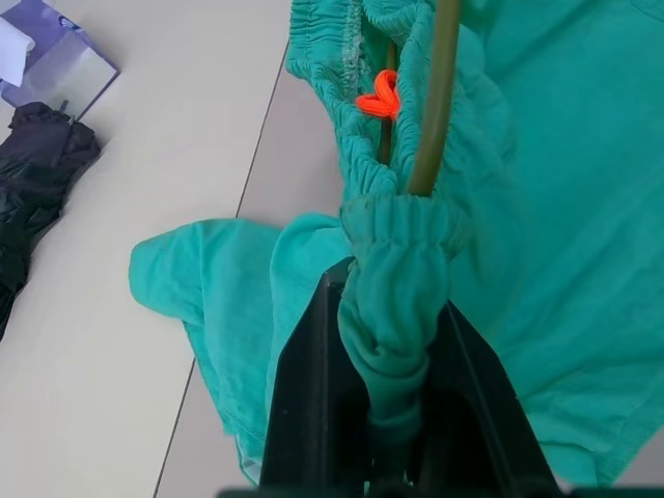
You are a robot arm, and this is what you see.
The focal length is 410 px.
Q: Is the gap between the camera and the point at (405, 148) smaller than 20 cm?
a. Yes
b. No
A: a. Yes
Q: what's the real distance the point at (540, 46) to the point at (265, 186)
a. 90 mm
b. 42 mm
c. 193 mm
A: c. 193 mm
